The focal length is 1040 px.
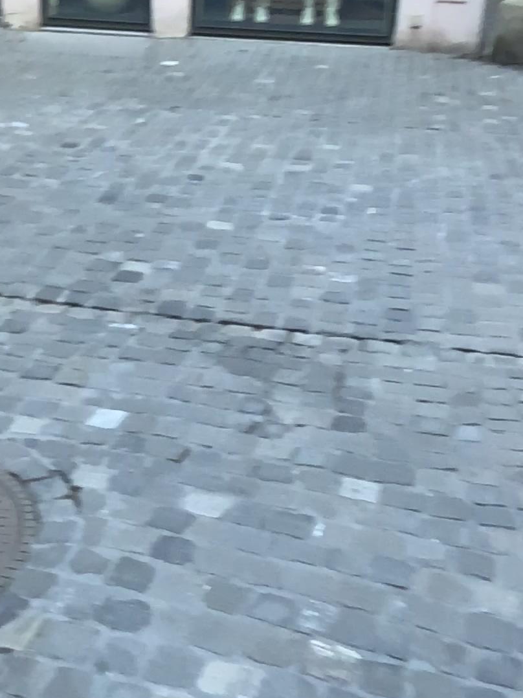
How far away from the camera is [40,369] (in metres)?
2.88

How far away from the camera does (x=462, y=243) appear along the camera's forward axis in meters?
4.06

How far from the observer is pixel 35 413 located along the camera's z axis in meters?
2.65

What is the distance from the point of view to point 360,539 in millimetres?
2226

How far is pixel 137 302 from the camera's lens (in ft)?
11.0

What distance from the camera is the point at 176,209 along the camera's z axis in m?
4.21

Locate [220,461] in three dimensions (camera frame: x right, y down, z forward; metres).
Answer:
(-0.10, 0.27, 2.49)

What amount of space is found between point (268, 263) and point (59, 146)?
1634 mm

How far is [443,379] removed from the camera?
117 inches

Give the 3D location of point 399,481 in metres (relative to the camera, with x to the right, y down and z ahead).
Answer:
(0.33, 0.31, 2.45)

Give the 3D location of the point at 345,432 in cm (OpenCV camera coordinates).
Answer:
(22, 21, 265)

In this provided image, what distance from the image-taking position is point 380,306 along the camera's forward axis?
11.3 ft

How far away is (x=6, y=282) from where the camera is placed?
3460mm

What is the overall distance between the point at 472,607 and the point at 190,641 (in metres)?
0.56
